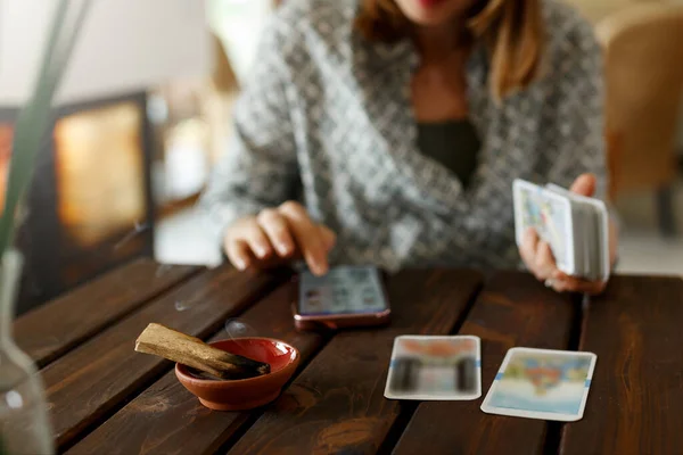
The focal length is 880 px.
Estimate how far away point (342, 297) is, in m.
1.061
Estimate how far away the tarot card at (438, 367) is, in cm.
87.6
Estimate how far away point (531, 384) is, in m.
0.829
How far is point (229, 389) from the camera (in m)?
0.788
